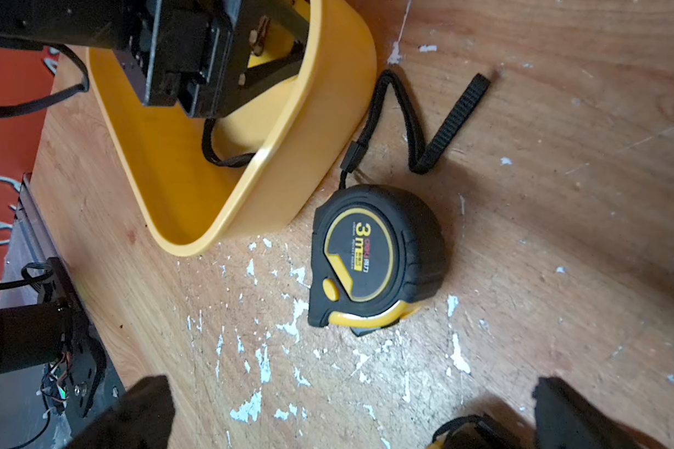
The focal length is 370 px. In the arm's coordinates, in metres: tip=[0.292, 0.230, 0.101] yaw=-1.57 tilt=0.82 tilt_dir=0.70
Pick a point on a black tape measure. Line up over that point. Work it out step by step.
Black tape measure: at (377, 256)
Going straight down, the gripper lands at: (472, 332)
Error right in the image ~ -0.028 m
Error up in the image ~ 0.032 m
Image right, in the arm's axes = (cos(yaw), sin(yaw)) = (cos(-1.57), sin(-1.57)) = (0.001, -1.000)
Image up, in the arm's axes = (-sin(yaw), cos(yaw)) = (1.000, 0.001)
Move = error right * image right + error up * image up = -0.028 * (0.001, -1.000) + 0.032 * (1.000, 0.001) = (0.032, 0.028) m
Target = tip + move = (0.292, 0.230) + (0.032, 0.028) = (0.324, 0.258) m
Length of the move = sqrt(0.032**2 + 0.028**2) = 0.043 m
Already lined up (within 0.02 m)? 0.043 >= 0.02, so no
